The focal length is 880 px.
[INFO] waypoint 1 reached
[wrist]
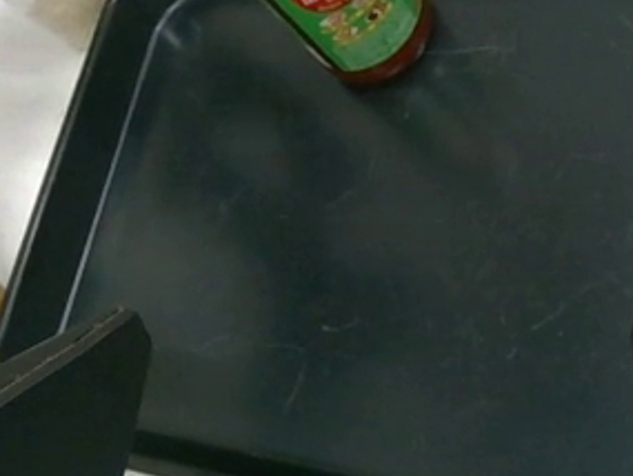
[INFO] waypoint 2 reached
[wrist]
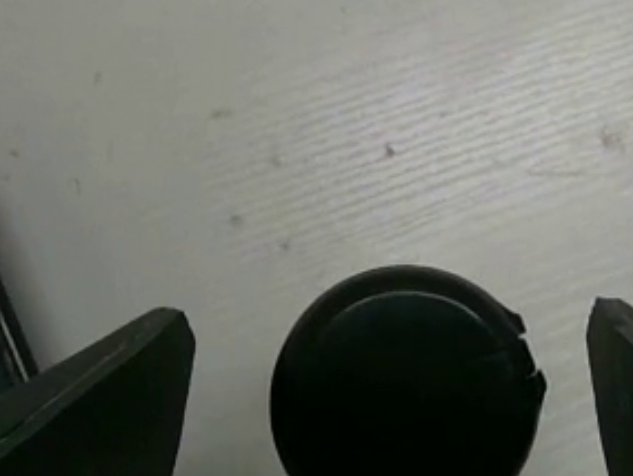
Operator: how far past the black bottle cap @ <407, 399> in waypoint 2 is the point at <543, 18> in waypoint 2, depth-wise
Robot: Approximately 0.106 m
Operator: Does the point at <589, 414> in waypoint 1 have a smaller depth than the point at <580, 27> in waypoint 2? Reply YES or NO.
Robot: NO
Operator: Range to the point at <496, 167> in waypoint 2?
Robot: Approximately 0.234 m
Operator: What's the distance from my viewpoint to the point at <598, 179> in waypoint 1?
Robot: Approximately 0.307 m
